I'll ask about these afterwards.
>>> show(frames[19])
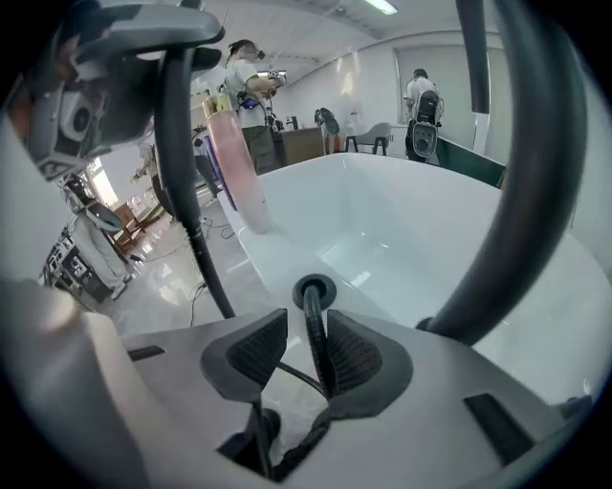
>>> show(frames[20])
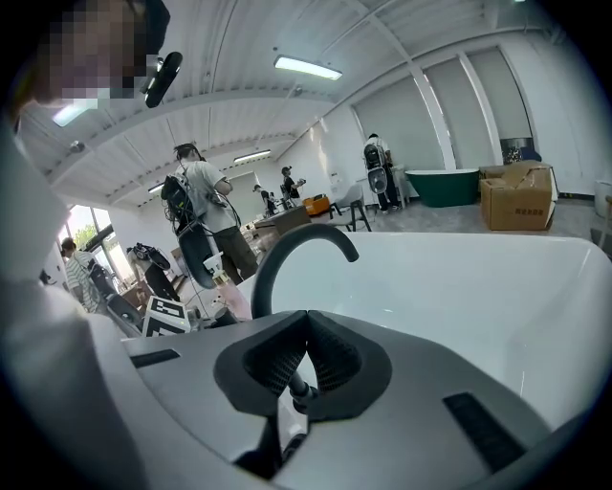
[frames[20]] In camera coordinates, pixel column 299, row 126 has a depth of 360.0 centimetres.
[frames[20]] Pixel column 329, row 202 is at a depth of 461.8 centimetres.
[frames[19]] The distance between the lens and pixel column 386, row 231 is 69.3 centimetres.
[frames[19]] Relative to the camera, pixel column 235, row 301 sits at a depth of 80.5 centimetres.
